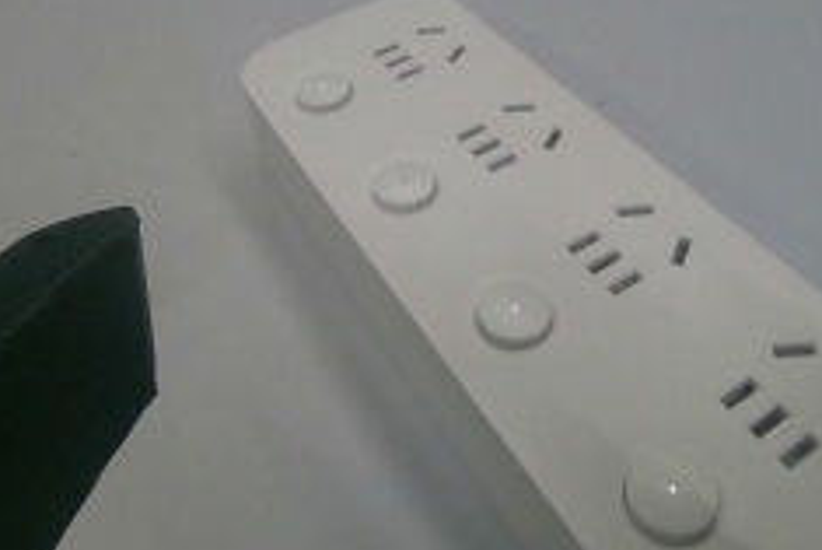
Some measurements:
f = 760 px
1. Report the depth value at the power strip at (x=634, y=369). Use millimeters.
134 millimeters
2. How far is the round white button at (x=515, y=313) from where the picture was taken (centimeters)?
14.3 centimeters
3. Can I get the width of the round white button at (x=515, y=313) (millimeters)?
14 millimeters
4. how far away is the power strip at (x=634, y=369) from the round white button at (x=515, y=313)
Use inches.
0.9 inches
